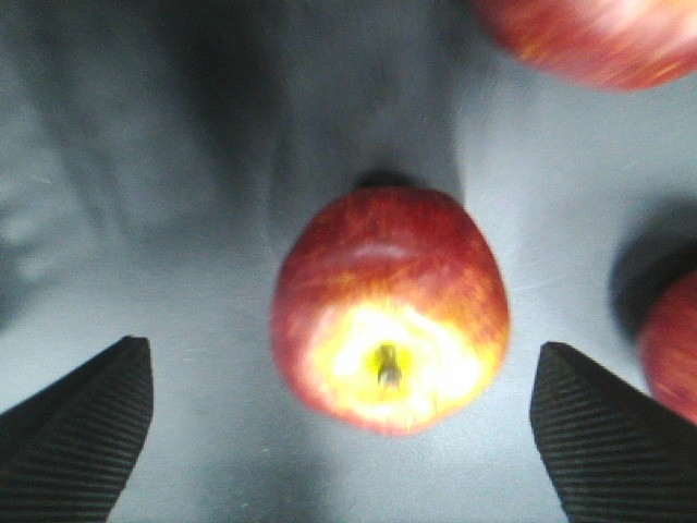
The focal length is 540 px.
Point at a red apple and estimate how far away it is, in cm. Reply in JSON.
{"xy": [390, 312], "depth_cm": 14.5}
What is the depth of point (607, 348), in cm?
23.9
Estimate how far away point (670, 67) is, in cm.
14.2
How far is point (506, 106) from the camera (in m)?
0.206
